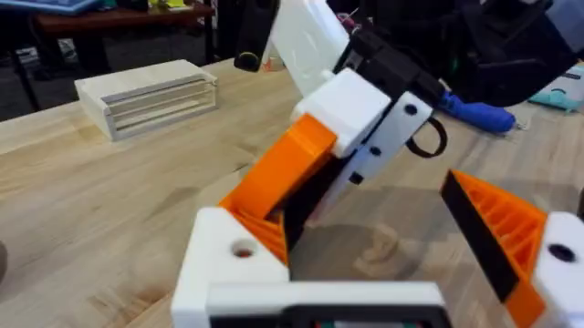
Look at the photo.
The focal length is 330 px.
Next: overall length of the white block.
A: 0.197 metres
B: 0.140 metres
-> A
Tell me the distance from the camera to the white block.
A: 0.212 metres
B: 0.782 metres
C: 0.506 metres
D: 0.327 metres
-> C
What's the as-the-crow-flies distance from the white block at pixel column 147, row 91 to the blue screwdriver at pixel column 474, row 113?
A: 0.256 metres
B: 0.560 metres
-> B
